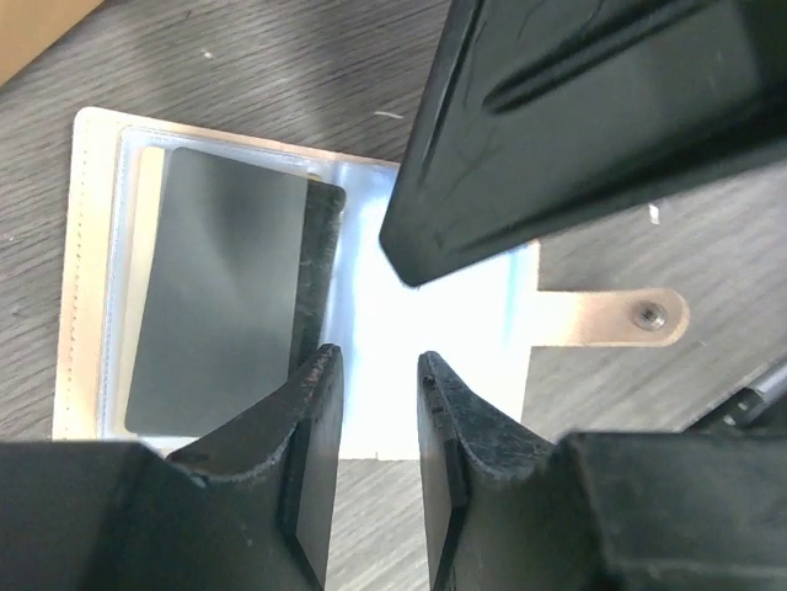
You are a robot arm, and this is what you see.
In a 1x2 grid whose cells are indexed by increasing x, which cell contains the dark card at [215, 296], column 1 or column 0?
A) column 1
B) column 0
B) column 0
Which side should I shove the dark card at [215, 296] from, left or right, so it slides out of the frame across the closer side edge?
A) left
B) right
B) right
